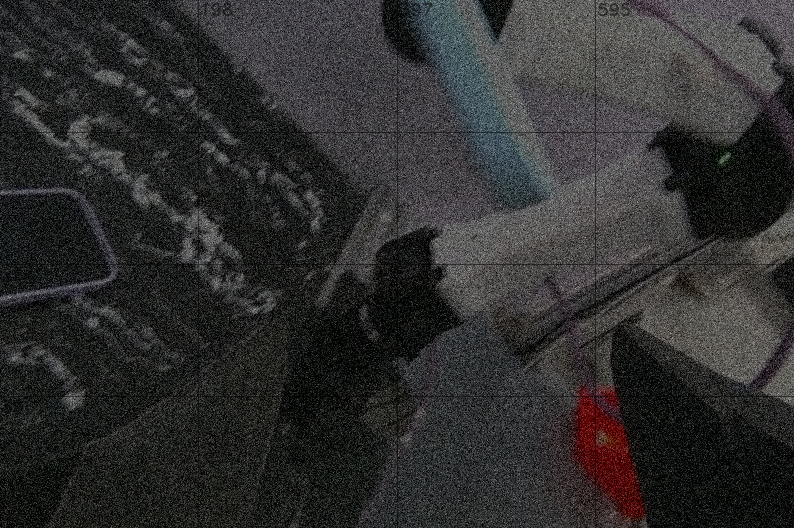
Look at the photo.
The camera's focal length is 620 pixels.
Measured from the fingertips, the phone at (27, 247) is three hundred sixty-six millimetres away.
